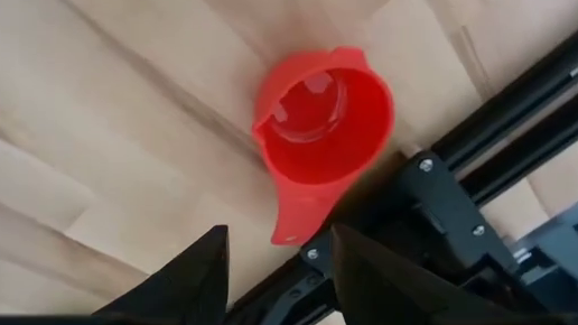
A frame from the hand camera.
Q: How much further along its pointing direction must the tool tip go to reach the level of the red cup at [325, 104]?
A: About 134 millimetres along the axis.
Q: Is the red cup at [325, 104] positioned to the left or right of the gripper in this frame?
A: Should be right.
